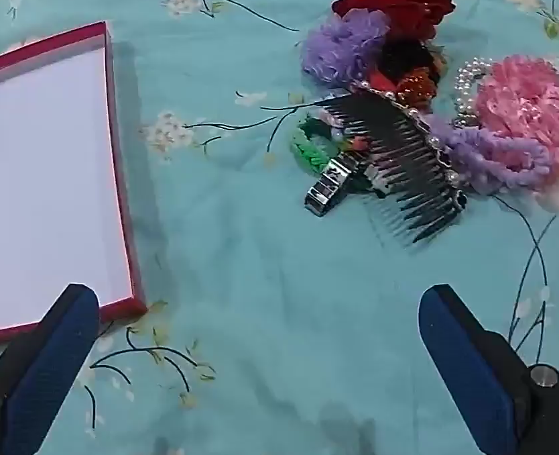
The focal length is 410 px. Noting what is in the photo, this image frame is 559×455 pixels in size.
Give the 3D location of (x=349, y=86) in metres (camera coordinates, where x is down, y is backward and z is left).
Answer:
(-0.109, -0.309, -0.056)

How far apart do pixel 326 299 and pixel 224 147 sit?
0.144 metres

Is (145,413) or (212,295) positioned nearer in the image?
(145,413)

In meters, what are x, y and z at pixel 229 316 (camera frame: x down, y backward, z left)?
(0.054, -0.245, 0.029)

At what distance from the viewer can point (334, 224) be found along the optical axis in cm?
26.9

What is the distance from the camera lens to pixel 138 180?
29.3cm

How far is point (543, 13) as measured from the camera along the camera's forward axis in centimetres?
33.9

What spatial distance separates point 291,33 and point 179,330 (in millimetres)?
281

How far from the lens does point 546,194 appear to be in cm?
23.6

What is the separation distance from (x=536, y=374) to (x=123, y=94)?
0.357m

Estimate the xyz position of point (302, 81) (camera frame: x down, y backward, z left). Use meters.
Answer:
(-0.123, -0.335, -0.020)

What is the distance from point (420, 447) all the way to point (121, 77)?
0.368m

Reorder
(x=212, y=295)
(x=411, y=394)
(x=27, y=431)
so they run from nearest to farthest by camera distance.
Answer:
(x=27, y=431) → (x=411, y=394) → (x=212, y=295)

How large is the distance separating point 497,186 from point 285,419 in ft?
0.625

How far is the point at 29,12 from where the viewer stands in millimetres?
369

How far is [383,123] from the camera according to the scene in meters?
0.254

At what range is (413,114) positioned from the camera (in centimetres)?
25.1

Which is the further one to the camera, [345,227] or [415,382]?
[345,227]

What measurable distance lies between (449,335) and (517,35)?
0.361 meters

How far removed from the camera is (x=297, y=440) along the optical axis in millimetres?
202

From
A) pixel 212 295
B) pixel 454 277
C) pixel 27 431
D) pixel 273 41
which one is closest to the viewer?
pixel 27 431

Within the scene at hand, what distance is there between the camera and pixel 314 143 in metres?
0.296

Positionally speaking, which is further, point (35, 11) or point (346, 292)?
point (35, 11)
